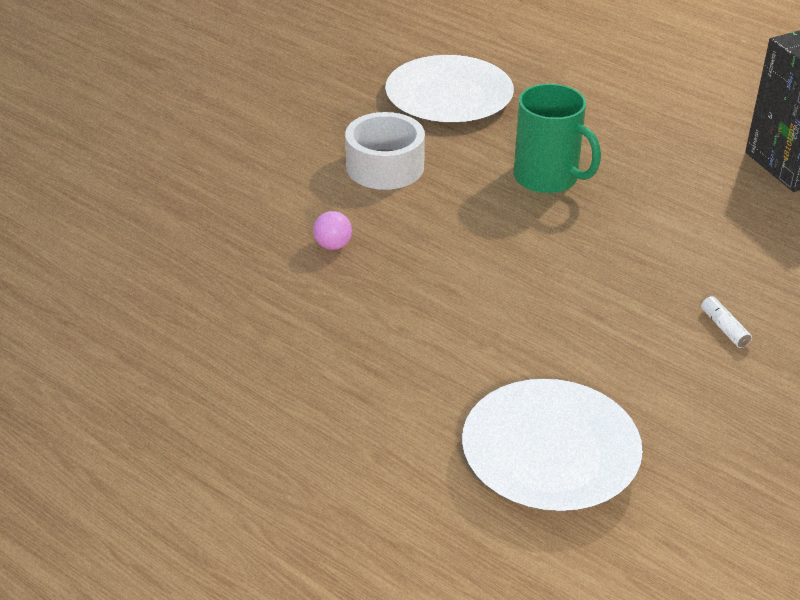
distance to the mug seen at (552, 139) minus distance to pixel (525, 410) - 0.24 m.
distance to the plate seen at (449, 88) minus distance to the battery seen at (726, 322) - 0.37 m.
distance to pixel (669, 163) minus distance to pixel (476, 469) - 0.41 m.
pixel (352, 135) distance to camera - 1.53 m.
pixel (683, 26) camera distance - 1.84 m.
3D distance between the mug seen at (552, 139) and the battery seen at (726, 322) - 0.30 m.
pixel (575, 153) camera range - 1.50 m.
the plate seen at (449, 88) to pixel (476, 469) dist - 0.69 m.
